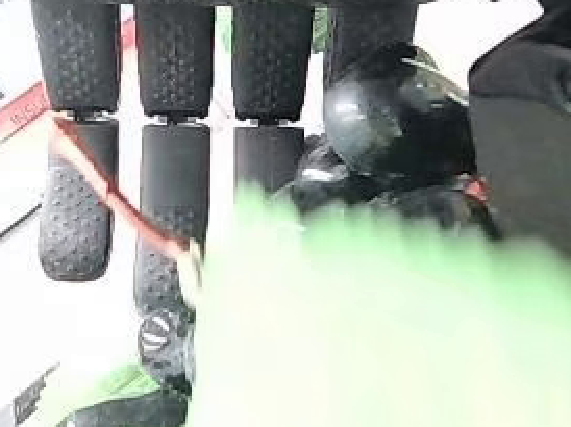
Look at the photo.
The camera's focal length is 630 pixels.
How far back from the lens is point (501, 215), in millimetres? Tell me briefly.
The scene depth at point (501, 215) is 93mm.
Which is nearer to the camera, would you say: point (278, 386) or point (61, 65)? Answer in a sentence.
In the comparison between point (278, 386) and point (61, 65), the closer to the camera is point (278, 386).
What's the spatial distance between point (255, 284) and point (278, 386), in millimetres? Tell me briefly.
Between point (255, 284) and point (278, 386), the distance is 18mm.
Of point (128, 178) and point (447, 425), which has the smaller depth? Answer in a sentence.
Between point (128, 178) and point (447, 425), the one closer to the camera is point (447, 425).
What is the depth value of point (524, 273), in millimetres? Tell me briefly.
Measured from the camera, point (524, 273) is 100mm away.
